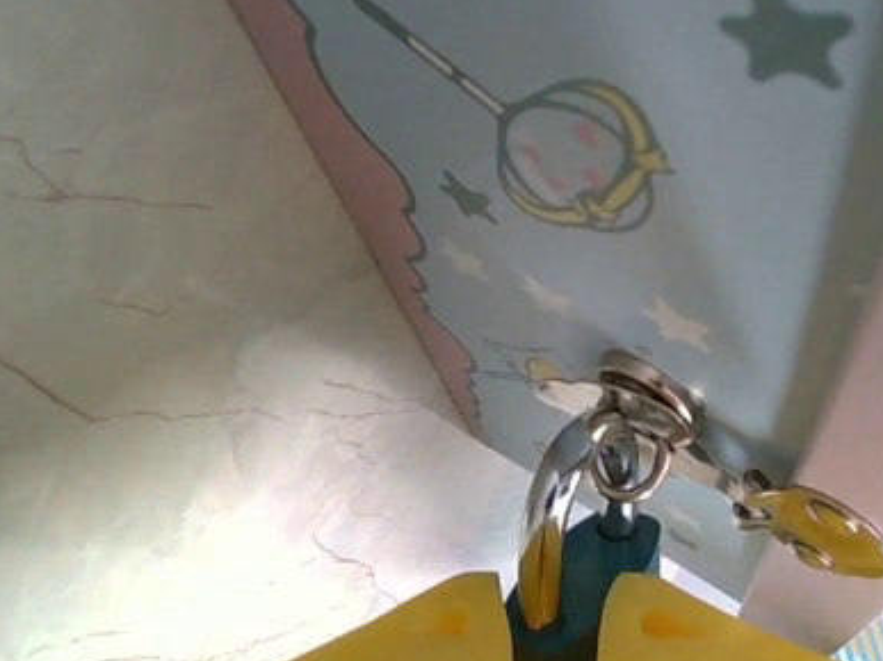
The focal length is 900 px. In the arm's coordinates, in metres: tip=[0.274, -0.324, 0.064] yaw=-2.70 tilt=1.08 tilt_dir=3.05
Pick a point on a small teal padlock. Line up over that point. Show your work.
Small teal padlock: pixel (553, 607)
Spot straight below the gripper: (230, 424)
Error right in the picture ≈ -0.001 m
Error up in the picture ≈ 0.006 m (as if seen from straight overhead; perspective puts the point's pixel below the landing spot)
Picture right, in the arm's axes = (cos(yaw), sin(yaw)) = (cos(-2.70), sin(-2.70)) = (-0.904, -0.427)
Picture up, in the arm's axes = (-sin(yaw), cos(yaw)) = (0.427, -0.904)
Move = error right × picture right + error up × picture up = -0.001 × (-0.904, -0.427) + 0.006 × (0.427, -0.904) = (0.003, -0.005) m
Goal = tip + move = (0.274, -0.324) + (0.003, -0.005) = (0.277, -0.329) m
Length of the move = √(0.003² + (-0.005)²) = 0.006 m
Lined up before moving (within 0.02 m)? 0.006 < 0.02, so yes
